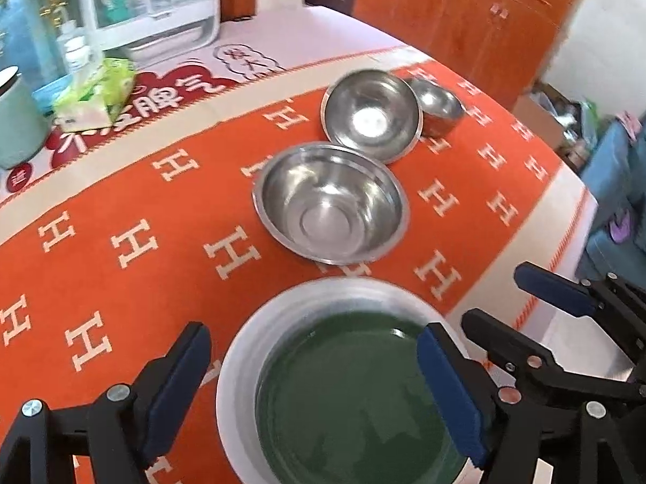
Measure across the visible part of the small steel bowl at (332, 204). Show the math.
Actual size ≈ 15.1 cm
Edges: (262, 169), (400, 240)
Apparent size = √((400 - 262)² + (240 - 169)²) = 155 px
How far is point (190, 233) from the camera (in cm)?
33.1
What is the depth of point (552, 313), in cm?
33.3
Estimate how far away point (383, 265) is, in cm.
33.9
